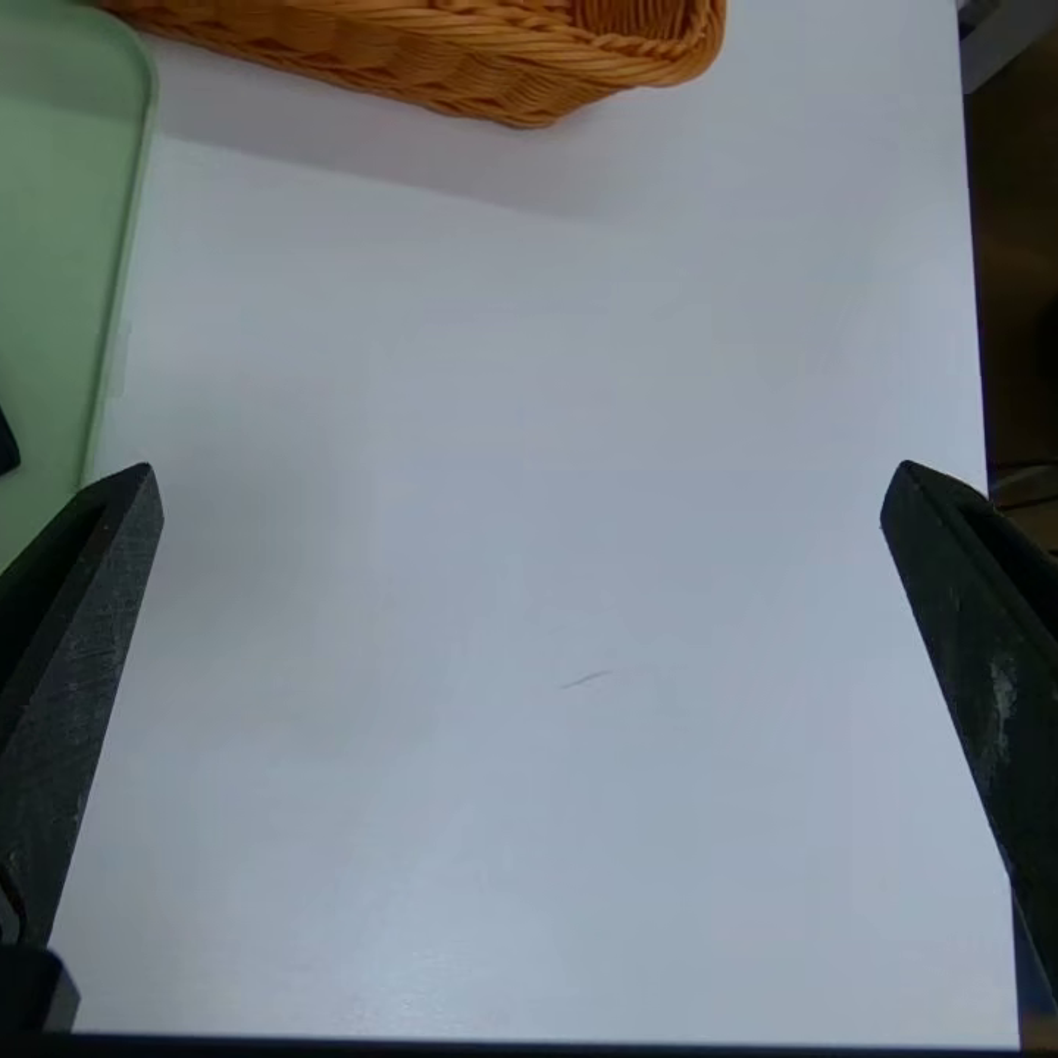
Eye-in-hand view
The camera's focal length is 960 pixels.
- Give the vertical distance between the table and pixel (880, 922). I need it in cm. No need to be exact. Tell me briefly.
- Pixel (880, 922) is 0cm above the table.
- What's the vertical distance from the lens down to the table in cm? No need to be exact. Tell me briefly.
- The lens's height over the table is 36cm.
